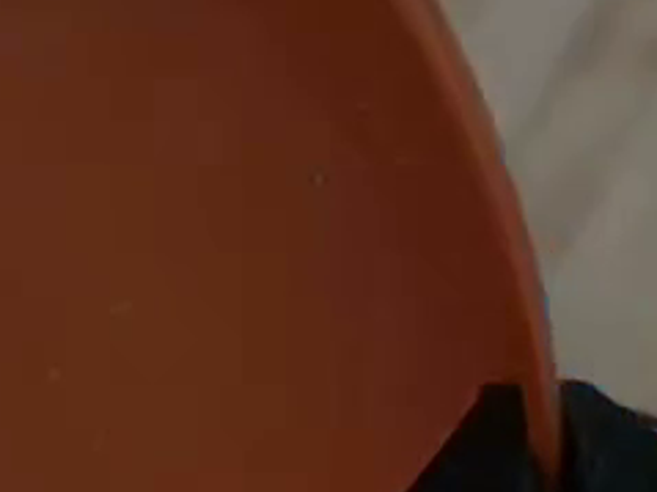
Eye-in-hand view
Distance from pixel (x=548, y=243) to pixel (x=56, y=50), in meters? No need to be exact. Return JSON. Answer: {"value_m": 0.30}
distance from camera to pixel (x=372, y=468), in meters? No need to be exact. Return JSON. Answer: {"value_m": 0.13}
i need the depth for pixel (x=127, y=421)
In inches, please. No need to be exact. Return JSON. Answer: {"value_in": 6}
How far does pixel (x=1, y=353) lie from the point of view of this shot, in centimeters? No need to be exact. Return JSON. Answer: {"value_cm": 17}
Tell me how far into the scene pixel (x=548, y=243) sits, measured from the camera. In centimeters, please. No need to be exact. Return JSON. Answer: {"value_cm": 41}
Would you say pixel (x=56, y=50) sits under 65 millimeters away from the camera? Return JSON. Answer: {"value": false}
